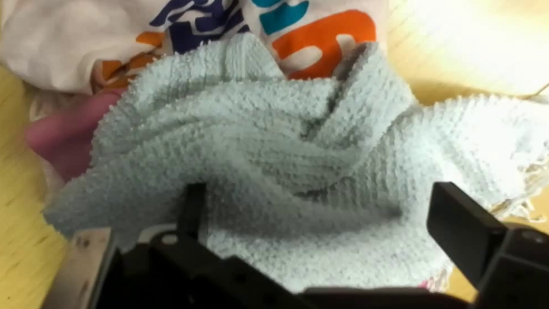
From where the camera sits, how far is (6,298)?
0.30 m

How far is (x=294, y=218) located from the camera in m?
0.18

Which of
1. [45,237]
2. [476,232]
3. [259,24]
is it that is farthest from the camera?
[45,237]

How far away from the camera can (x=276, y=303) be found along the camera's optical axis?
8.0 centimetres

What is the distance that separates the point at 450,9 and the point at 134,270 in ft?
0.76

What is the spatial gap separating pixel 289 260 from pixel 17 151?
0.21m

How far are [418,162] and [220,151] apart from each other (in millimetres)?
96

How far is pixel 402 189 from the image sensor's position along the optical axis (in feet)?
0.62

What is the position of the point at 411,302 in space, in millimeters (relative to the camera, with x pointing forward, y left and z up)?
(91, -30, -32)

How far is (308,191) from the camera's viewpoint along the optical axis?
0.19 meters

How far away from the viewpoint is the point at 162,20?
0.683 feet

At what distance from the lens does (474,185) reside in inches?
9.48

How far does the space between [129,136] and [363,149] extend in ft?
0.34

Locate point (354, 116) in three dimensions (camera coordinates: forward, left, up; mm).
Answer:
(191, -37, 17)

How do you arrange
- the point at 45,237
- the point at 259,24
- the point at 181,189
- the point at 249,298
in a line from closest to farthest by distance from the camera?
the point at 249,298 < the point at 181,189 < the point at 259,24 < the point at 45,237

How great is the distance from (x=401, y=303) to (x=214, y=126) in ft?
0.33

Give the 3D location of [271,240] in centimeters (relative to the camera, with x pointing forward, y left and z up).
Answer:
(18.2, 0.1, -3.8)

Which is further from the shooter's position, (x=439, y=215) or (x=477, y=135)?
(x=477, y=135)

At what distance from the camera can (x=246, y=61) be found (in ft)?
0.62

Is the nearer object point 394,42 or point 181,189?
point 181,189

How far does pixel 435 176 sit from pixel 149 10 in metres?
0.16

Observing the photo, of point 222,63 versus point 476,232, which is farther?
point 222,63

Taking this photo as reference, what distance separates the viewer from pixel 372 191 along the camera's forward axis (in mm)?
188
